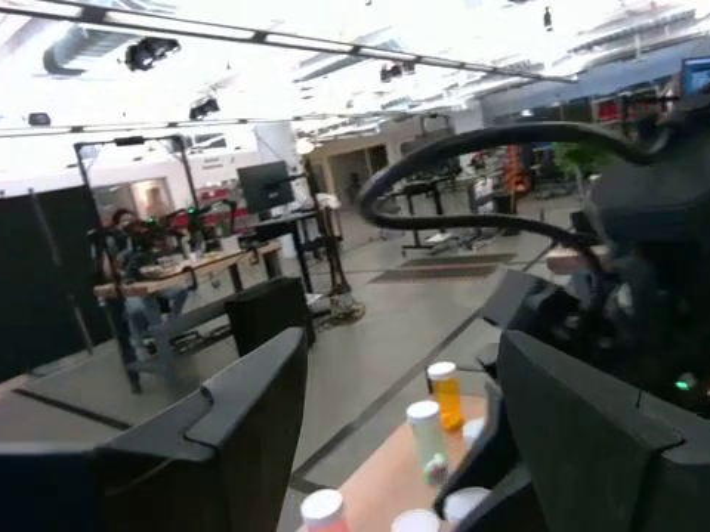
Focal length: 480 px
[request] Quick sanity check: the point at x=419, y=314 more than 7 meters out from the camera?
(A) Yes (B) No
[reply] (B) No
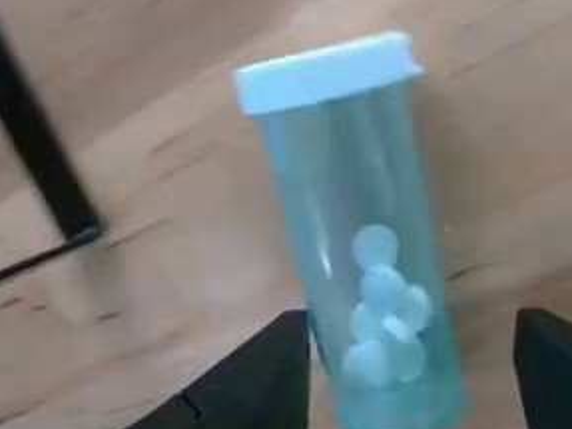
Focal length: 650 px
[request] Quick sanity check: the point at x=156, y=4 more than 0.052 meters out from the camera?
(A) Yes (B) No
[reply] (A) Yes
